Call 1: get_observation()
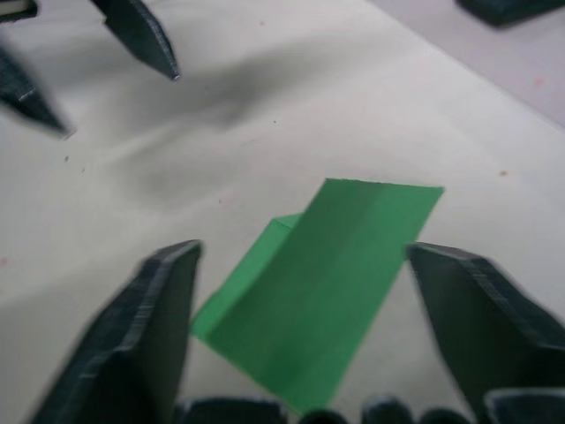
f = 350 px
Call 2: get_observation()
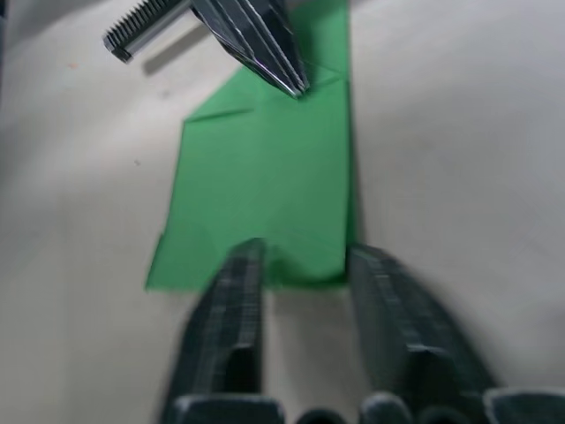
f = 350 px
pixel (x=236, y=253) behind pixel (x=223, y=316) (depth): 1.0 in
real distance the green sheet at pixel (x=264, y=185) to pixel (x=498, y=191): 2.8 in
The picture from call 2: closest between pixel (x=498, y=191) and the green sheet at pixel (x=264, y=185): Pixel (x=498, y=191)
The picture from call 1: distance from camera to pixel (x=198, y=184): 8.2 in
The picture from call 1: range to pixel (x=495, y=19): 10.7 in
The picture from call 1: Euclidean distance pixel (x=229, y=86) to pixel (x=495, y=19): 8.6 in
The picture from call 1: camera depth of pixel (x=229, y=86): 10.0 in
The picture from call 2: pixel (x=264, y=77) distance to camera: 5.2 in
